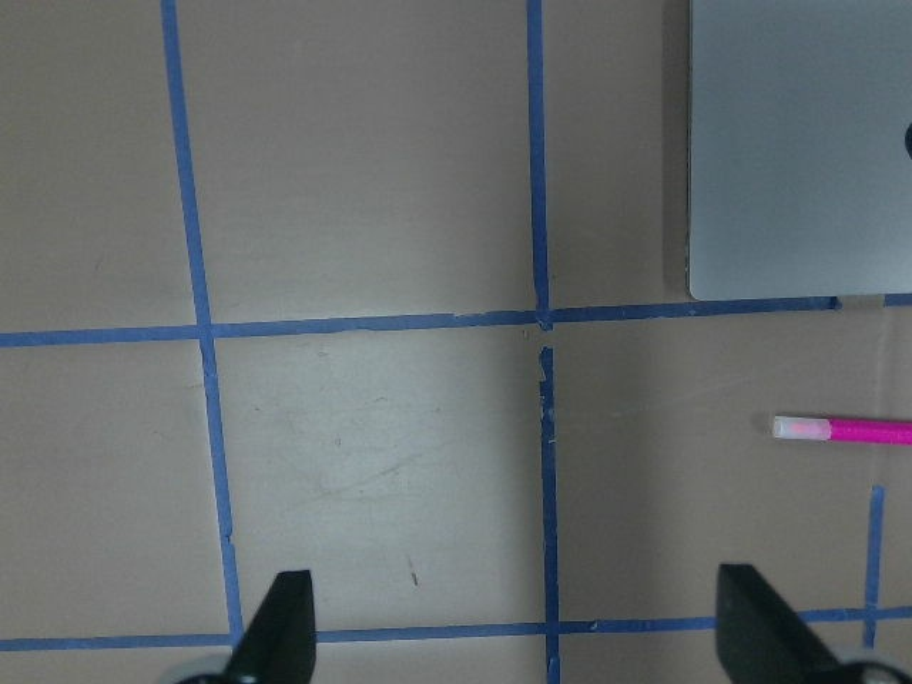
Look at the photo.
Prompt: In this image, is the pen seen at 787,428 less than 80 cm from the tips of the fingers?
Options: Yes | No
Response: Yes

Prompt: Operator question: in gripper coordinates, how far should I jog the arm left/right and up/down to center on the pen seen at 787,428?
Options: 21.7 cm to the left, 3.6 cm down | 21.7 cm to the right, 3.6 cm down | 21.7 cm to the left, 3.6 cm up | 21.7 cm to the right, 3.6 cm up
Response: 21.7 cm to the right, 3.6 cm down

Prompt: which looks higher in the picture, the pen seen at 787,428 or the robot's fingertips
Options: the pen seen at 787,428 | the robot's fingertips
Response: the pen seen at 787,428

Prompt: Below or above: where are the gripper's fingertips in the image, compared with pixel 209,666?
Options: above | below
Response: above

